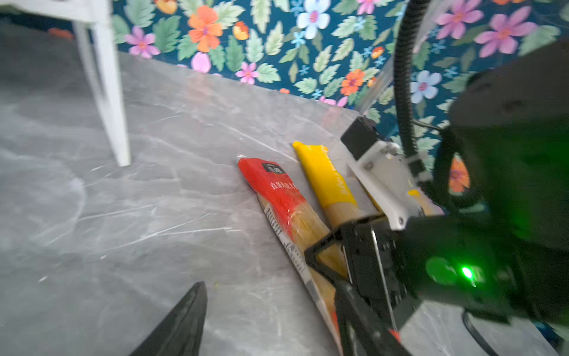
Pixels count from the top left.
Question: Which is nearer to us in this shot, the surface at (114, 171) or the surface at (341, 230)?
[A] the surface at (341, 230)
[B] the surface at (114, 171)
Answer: [A]

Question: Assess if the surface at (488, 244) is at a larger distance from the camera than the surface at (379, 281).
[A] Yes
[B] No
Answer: [B]

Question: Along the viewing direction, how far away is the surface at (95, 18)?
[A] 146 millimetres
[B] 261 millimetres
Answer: [A]

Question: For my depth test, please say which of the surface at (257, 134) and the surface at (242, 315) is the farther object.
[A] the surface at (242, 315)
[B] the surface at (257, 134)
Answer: [B]

